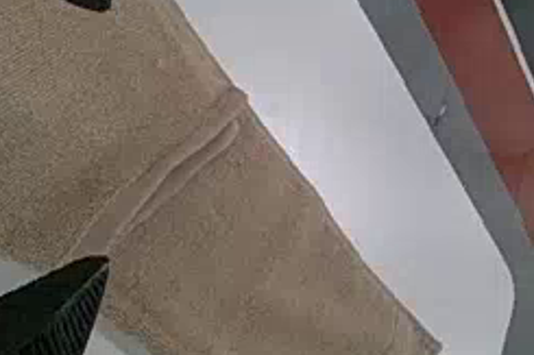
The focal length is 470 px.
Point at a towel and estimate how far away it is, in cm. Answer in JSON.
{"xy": [92, 144], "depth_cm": 26.4}
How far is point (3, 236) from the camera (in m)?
0.231
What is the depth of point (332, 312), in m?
0.381
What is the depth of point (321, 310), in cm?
37.4
